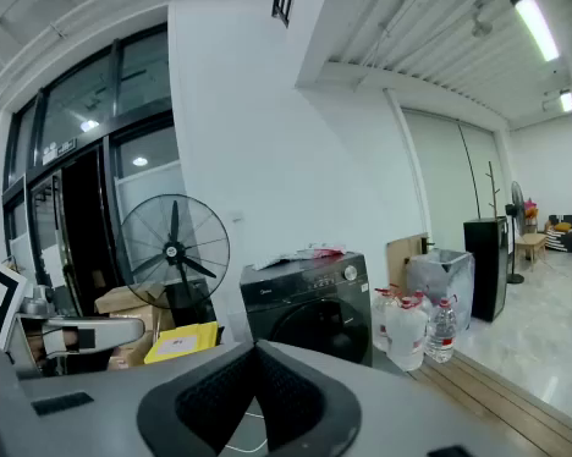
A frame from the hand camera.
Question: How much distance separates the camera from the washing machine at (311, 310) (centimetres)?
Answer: The depth is 72.8 centimetres.

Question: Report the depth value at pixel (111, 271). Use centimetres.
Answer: Estimated at 133.5 centimetres.

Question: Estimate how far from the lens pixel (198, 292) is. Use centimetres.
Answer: 111.5 centimetres from the camera.

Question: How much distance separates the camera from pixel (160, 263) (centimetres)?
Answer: The camera is 100.7 centimetres from pixel (160, 263).

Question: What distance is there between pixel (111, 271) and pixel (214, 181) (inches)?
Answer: Roughly 56.3 inches in a straight line.

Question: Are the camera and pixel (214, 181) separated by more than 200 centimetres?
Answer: no

